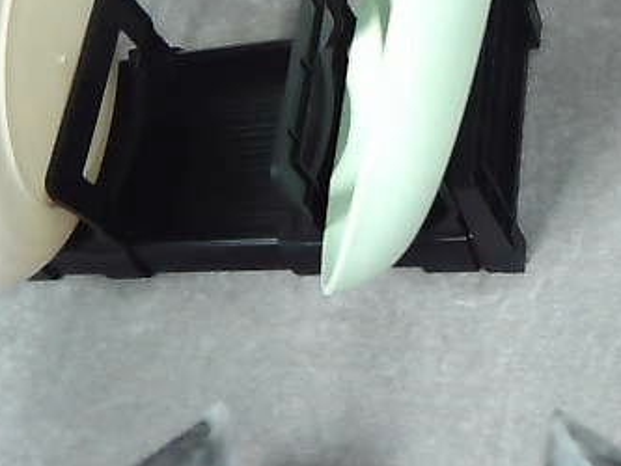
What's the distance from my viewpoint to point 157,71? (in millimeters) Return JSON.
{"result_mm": 420}
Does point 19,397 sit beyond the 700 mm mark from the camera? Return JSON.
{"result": false}
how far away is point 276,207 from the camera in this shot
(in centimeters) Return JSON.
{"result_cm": 38.3}
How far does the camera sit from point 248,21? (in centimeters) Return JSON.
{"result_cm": 44.5}
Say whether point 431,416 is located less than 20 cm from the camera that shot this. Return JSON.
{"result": false}
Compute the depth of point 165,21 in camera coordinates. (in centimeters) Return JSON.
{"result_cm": 47.1}
